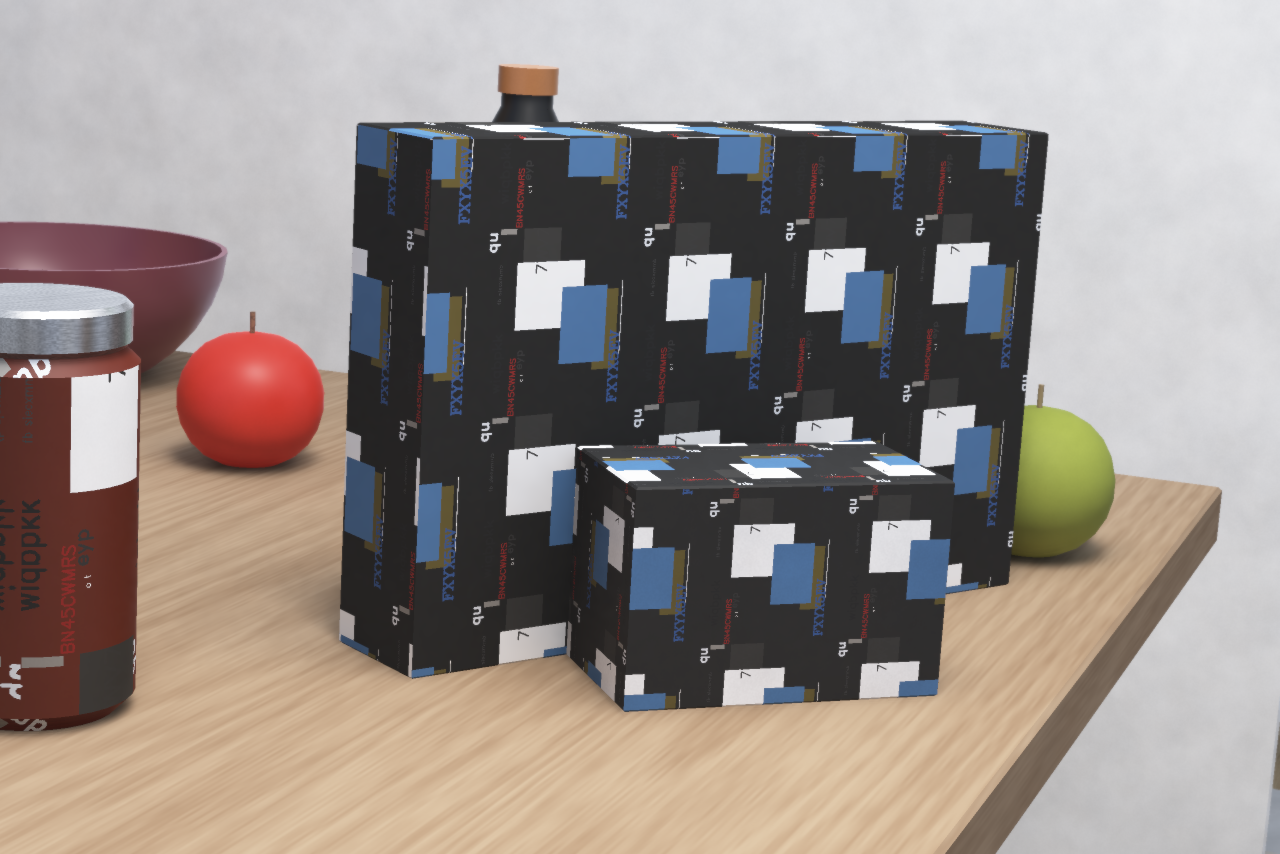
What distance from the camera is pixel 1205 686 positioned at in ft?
5.316

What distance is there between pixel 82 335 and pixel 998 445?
0.410 m

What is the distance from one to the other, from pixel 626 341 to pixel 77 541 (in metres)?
0.218

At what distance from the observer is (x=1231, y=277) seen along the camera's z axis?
5.154 feet

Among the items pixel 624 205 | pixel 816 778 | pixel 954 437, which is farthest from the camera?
pixel 954 437

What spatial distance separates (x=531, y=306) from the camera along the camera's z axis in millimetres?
876

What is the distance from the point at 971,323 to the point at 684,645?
0.225 metres

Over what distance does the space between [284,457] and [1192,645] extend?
2.295 feet

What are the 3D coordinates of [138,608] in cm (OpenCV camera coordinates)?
(-18.9, 6.8, 94.3)

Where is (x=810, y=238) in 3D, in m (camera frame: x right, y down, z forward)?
(0.065, -0.071, 0.947)

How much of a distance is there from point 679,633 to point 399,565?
10.3 centimetres

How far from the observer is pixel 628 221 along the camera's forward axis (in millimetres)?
894

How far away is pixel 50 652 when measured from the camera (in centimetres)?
79.1

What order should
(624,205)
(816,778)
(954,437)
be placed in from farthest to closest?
1. (954,437)
2. (624,205)
3. (816,778)

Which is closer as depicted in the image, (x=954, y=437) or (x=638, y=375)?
(x=638, y=375)

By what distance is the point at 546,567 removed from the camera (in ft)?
2.959

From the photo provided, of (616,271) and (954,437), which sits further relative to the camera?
(954,437)

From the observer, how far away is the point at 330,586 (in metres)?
0.989

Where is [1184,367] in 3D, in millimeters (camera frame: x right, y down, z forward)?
(346, -38, 1591)

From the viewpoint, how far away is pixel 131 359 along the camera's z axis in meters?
0.801

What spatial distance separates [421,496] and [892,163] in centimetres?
23.7

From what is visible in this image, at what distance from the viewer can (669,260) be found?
35.77 inches
